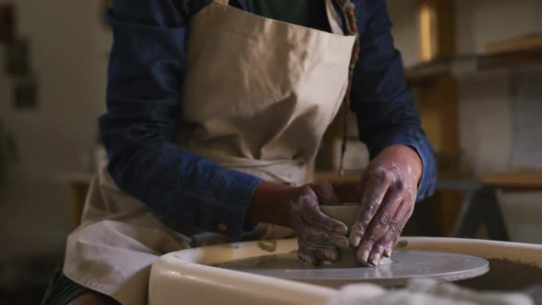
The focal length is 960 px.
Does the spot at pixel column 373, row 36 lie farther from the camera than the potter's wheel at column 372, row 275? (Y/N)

Y

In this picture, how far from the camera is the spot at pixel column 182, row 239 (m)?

about 1.377 metres

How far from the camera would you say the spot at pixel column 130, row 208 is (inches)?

about 55.3 inches

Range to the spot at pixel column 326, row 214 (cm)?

about 120.7 centimetres

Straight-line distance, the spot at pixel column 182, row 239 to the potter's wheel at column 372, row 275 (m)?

about 0.371 metres

